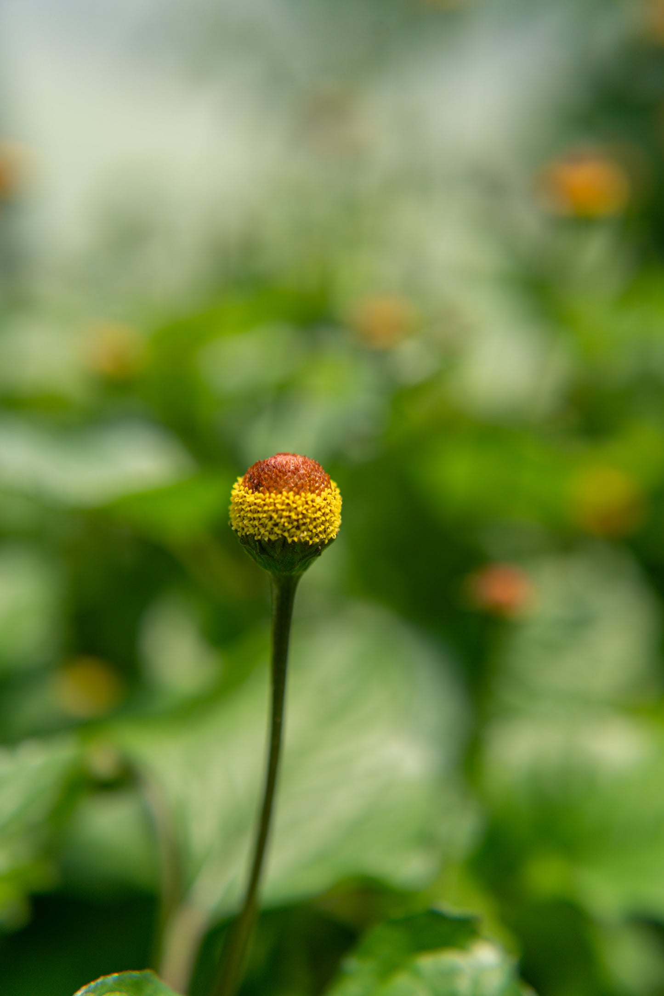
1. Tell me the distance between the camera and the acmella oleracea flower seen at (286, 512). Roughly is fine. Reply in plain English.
It's roughly 16 centimetres from the lens.
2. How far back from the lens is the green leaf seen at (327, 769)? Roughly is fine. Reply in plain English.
Maybe 24 centimetres.
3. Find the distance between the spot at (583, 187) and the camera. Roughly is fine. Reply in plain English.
Around 35 centimetres.
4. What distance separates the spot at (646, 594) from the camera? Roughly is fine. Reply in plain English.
The camera is 33 centimetres from the spot at (646, 594).
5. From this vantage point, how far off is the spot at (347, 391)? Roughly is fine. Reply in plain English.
I'd estimate 33 centimetres.
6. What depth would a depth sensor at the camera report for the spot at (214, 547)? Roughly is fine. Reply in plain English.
Approximately 33 centimetres.
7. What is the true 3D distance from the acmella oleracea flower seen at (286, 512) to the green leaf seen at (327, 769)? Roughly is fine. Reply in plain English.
Looks like 9 centimetres.
